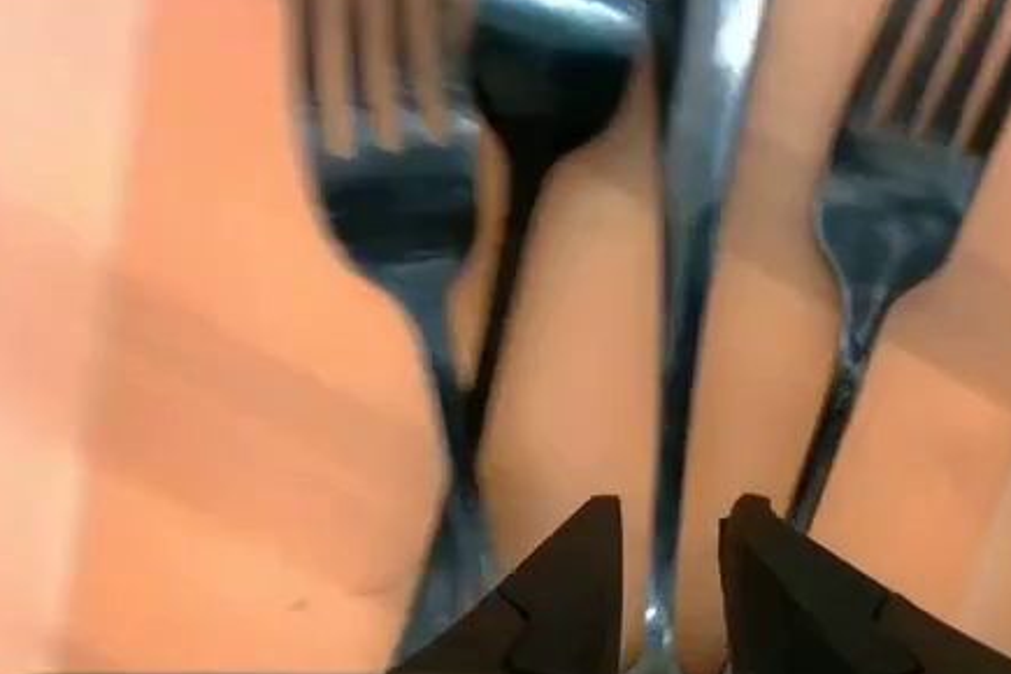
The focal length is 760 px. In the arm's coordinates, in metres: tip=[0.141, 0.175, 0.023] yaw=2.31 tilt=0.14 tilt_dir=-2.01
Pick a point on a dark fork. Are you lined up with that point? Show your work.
Dark fork: at (965, 26)
Where the gripper would land: (662, 461)
Error right in the image: about 0.048 m
Error up in the image: about 0.075 m
Image right, in the arm's axes = (cos(yaw), sin(yaw)) = (cos(2.31), sin(2.31)) = (-0.674, 0.739)
Image up, in the arm's axes = (-sin(yaw), cos(yaw)) = (-0.739, -0.674)
Move = error right * image right + error up * image up = 0.048 * (-0.674, 0.739) + 0.075 * (-0.739, -0.674) = (-0.088, -0.015) m
Target = tip + move = (0.141, 0.175) + (-0.088, -0.015) = (0.053, 0.160) m
Distance to move = sqrt((-0.088)^2 + (-0.015)^2) = 0.089 m
Lined up (within 0.02 m)? 0.089 >= 0.02, so no
